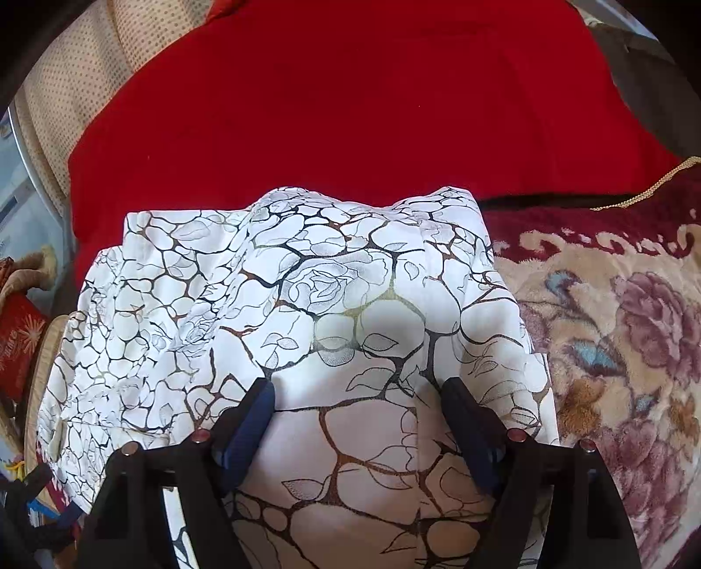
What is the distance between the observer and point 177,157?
0.792ft

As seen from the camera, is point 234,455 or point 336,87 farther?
point 336,87

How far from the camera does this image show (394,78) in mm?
185

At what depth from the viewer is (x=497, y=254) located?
23.3 centimetres

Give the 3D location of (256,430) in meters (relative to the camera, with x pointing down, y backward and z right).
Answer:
(0.050, -0.096, -0.040)

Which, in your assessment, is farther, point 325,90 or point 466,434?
point 325,90

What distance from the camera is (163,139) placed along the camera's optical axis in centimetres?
23.8

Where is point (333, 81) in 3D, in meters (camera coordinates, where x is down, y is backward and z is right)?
(-0.223, -0.195, -0.021)

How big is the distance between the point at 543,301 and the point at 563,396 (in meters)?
0.086

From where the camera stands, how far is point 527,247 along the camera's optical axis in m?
0.232

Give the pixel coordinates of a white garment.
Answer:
(306, 297)

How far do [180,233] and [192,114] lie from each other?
16.4cm

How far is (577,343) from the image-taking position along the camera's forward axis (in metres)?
0.159

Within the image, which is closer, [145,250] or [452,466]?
[452,466]

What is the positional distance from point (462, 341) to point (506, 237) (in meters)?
0.176

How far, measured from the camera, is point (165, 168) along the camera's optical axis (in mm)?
247

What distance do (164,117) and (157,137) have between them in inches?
1.23

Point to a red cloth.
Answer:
[350,109]

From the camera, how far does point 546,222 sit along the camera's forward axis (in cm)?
25.3
